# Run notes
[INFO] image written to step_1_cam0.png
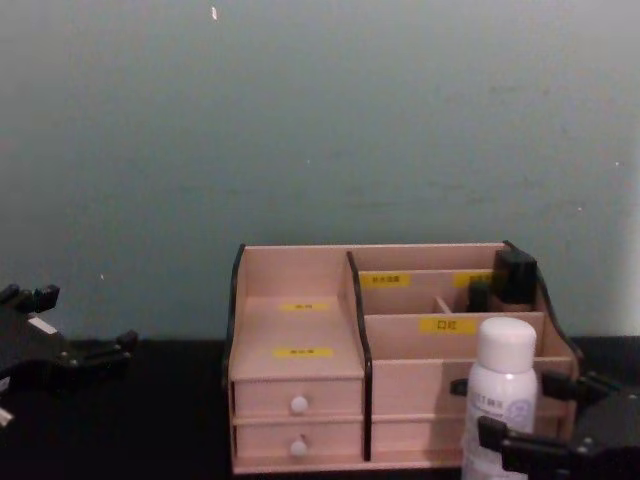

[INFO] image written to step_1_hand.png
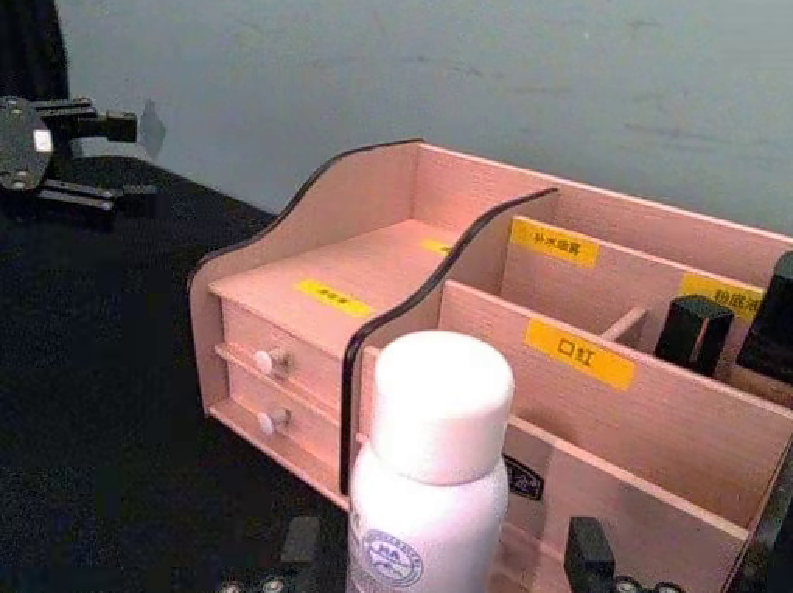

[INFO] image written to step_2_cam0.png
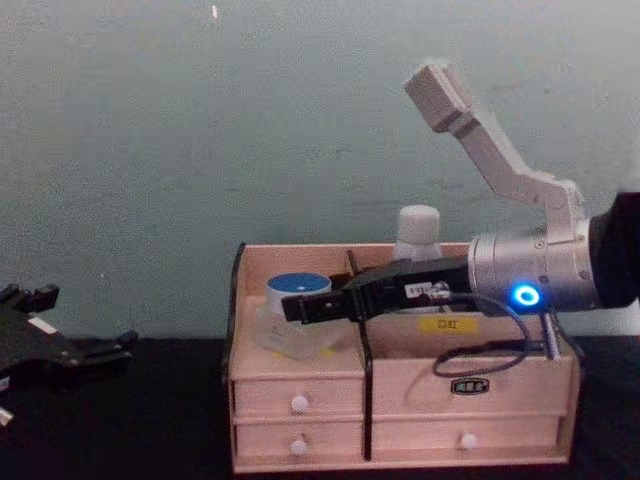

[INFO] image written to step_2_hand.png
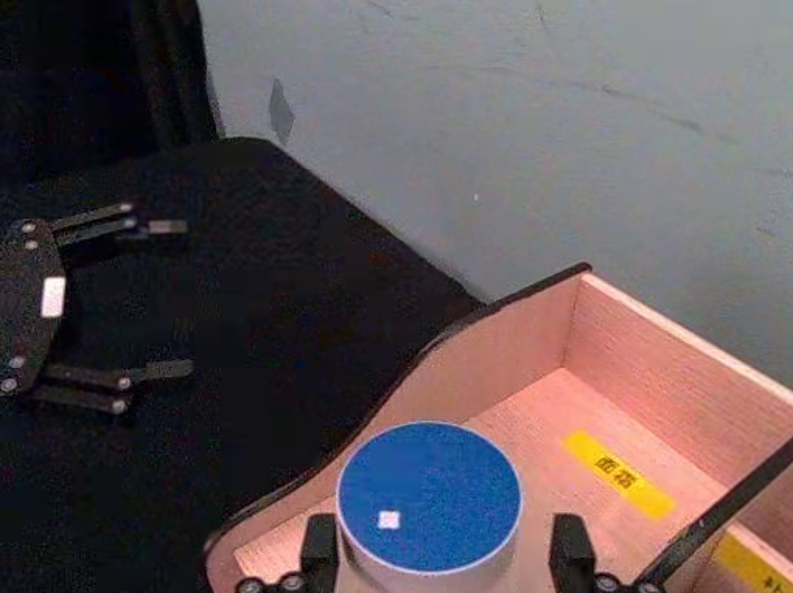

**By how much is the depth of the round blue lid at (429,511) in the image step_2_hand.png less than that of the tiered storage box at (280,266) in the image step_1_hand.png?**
7.7 in.

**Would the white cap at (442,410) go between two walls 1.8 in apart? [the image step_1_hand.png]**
Yes.

